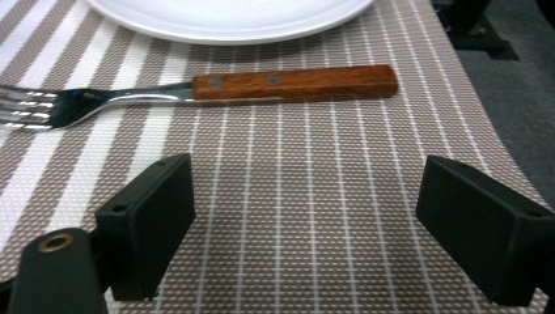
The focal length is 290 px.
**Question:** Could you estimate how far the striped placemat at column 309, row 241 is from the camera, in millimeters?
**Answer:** 103 millimeters.

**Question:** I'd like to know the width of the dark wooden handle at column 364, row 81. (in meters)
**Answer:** 0.014 meters.

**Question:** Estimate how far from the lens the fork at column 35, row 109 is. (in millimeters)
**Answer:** 128 millimeters.

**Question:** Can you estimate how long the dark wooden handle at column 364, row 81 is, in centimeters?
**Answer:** 9.6 centimeters.

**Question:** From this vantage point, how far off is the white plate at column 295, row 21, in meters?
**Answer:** 0.154 meters.

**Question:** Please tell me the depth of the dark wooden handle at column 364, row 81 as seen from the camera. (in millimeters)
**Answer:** 136 millimeters.

